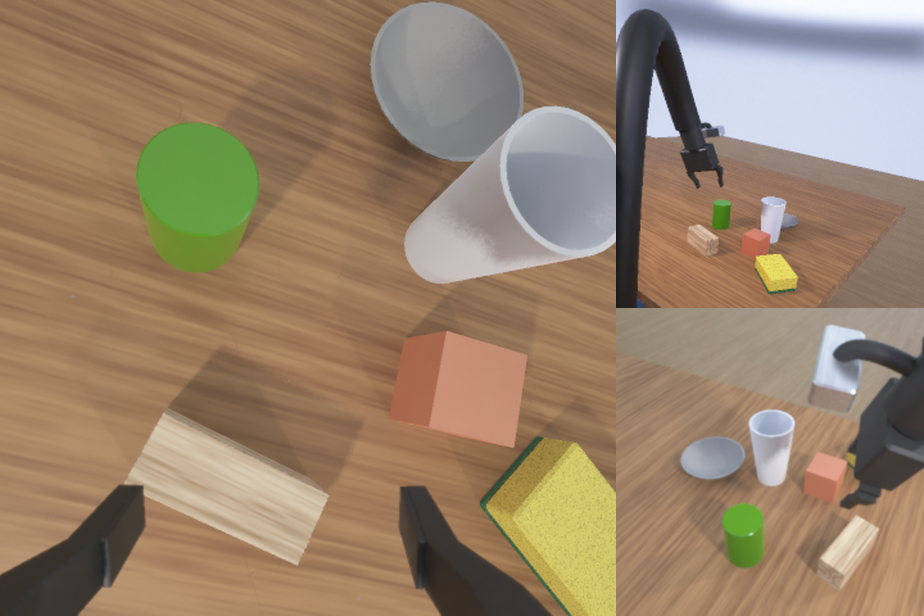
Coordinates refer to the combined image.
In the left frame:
1. Would the cylinder at (196, 194) be farther from the viewpoint than the bowl at (445, 81)? Answer in JSON.
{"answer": false}
2. Is it more than 60 centimeters from the camera to the sponge at (574, 530)? Answer in JSON.
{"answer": false}
3. How far apart, point to point, are the bowl at (445, 81) and the block at (228, 486)? I need it in cm. Answer in JSON.
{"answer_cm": 29.8}
4. Give me the depth of the block at (228, 486). I need it in cm. Answer in JSON.
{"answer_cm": 22.4}
5. How far from the camera would you say the cup at (546, 187) is? I need it in cm. Answer in JSON.
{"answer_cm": 25.4}
